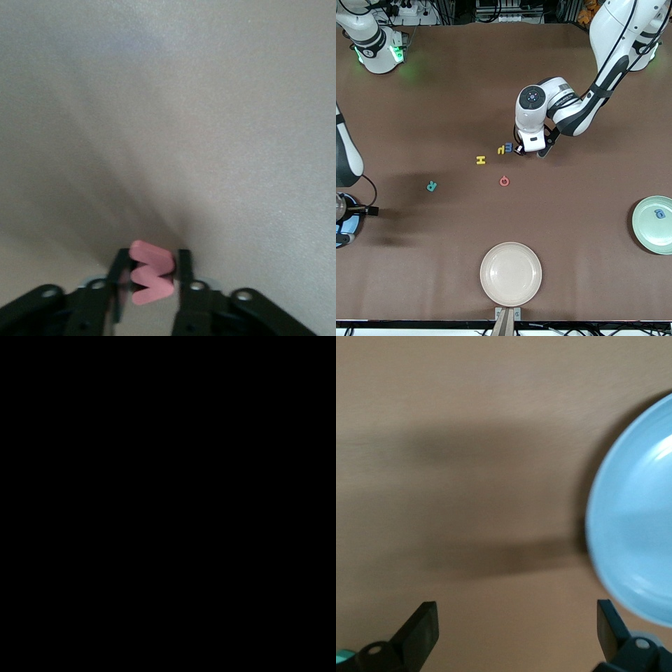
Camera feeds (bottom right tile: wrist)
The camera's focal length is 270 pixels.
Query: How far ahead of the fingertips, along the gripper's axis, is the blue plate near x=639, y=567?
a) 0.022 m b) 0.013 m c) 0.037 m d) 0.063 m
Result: d
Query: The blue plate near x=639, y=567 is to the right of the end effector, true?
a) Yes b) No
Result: a
